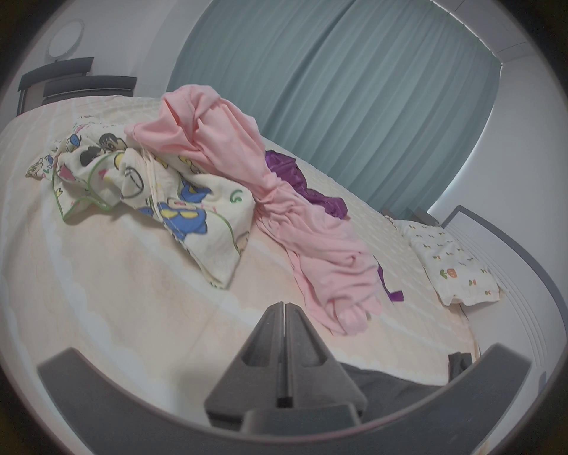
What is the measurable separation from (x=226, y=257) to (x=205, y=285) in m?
0.028

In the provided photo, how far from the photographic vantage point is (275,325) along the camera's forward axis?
0.237 feet

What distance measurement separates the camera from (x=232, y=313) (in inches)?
4.07

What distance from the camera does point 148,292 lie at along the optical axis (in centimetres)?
8.0

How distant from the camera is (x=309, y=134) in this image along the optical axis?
1151 mm

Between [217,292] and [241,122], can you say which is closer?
[217,292]

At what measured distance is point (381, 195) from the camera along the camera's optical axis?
1202 mm

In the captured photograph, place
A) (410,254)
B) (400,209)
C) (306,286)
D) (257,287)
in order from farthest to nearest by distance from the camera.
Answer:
(400,209)
(410,254)
(306,286)
(257,287)

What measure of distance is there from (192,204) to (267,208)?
8.5cm

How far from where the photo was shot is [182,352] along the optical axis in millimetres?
67

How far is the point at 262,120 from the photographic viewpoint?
115.2 centimetres

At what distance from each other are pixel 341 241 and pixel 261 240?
91 mm

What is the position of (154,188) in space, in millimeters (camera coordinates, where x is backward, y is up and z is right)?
(-94, 30, -98)

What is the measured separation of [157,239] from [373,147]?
141.7 centimetres

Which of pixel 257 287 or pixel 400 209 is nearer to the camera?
pixel 257 287

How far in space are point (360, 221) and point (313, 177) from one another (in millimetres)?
279

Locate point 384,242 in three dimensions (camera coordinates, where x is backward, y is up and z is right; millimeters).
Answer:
(-452, -49, 332)

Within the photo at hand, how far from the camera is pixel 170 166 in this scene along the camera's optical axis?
0.116 meters

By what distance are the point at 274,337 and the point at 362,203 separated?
34.60 inches

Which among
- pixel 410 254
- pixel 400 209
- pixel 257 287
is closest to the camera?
pixel 257 287

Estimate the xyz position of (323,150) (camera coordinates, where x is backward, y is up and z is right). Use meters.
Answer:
(-1.185, 0.645, 0.331)

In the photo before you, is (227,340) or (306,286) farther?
(306,286)

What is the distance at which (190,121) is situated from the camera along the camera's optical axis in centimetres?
10.9
